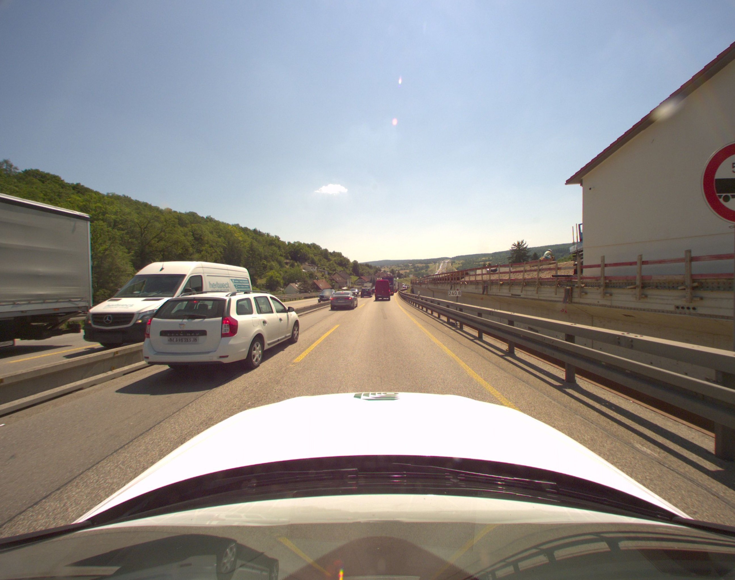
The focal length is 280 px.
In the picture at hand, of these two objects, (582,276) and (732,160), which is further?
(582,276)

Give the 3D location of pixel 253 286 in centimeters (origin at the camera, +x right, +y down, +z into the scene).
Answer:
(-551, -9, 1276)

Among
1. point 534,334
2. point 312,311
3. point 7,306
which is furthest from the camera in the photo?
point 312,311

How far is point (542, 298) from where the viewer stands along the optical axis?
15733mm

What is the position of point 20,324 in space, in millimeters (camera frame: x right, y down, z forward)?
(-9032, 914, 7059)

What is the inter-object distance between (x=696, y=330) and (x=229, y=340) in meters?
14.1

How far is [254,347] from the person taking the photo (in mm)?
5498

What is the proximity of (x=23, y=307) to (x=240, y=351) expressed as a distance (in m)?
6.61

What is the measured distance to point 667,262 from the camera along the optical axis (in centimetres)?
893

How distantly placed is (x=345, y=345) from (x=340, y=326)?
152 inches

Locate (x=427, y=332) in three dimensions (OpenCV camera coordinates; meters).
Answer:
(1.91, 1.50, 9.52)

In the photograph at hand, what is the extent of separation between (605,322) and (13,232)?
20775mm

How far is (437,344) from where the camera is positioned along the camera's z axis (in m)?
7.42

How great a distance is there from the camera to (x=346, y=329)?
10368 mm

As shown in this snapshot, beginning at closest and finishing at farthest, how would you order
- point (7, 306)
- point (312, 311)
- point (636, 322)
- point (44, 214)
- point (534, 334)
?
point (534, 334)
point (7, 306)
point (44, 214)
point (636, 322)
point (312, 311)

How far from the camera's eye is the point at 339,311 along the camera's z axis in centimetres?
1939

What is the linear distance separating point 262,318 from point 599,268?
14.2 m

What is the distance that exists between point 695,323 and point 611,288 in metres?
2.70

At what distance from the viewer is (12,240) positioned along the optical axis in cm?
666

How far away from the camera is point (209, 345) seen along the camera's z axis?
423cm

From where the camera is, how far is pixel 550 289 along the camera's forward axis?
49.3ft

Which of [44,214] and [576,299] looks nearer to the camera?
[44,214]

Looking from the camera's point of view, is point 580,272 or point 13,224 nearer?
point 13,224
